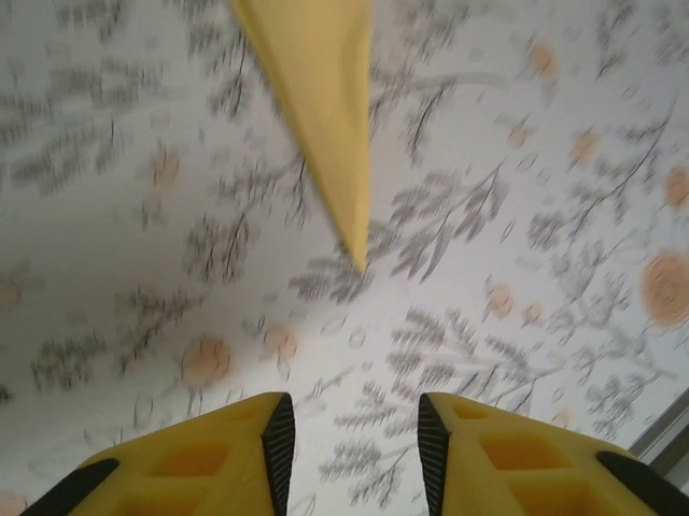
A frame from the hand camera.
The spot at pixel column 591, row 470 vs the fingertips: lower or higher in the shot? The spot at pixel column 591, row 470 is lower in the shot.
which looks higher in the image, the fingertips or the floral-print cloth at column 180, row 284 In the image, the floral-print cloth at column 180, row 284 appears higher than the fingertips.
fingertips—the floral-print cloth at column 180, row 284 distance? I'd put it at 8.6 centimetres.
